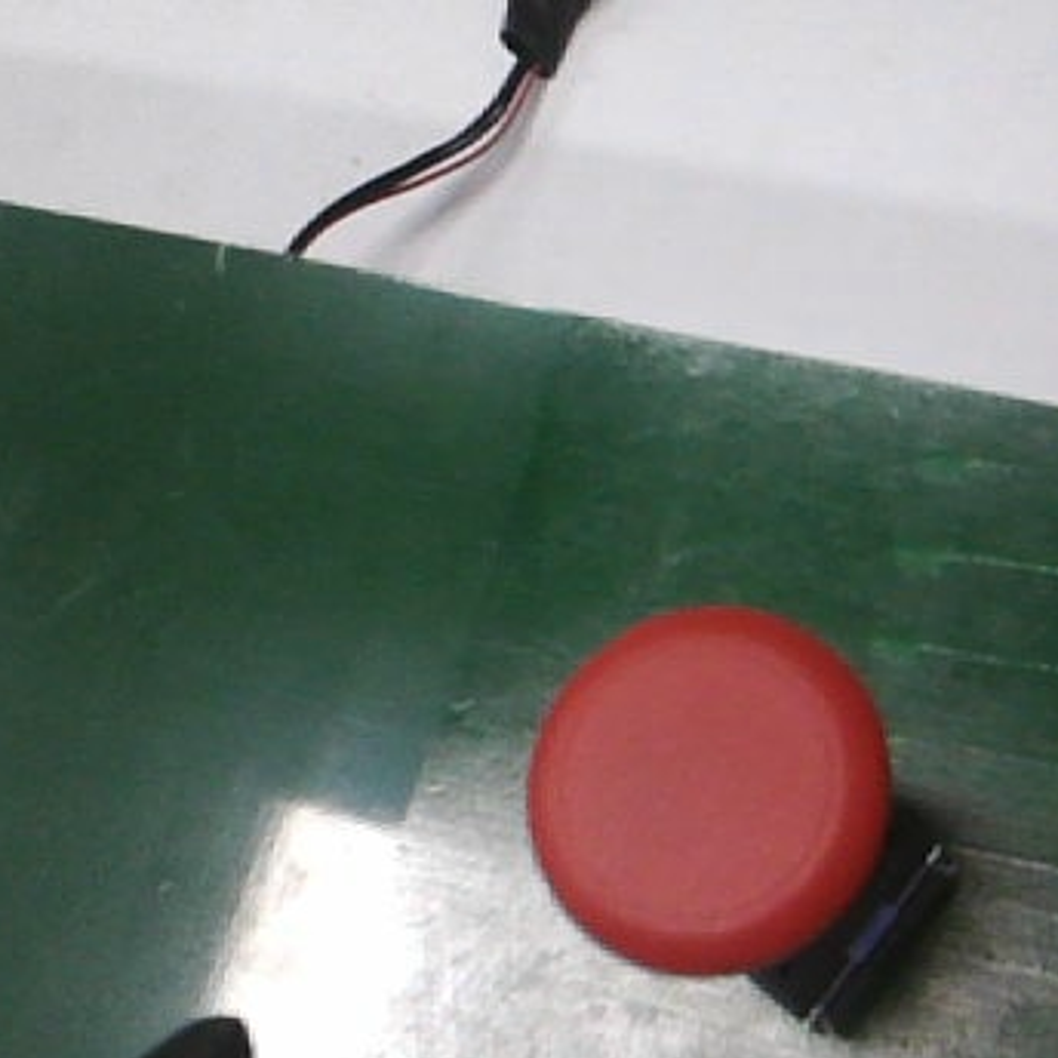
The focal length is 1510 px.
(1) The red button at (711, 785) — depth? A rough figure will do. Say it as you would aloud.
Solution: fifteen centimetres
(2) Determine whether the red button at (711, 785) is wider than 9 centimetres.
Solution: no
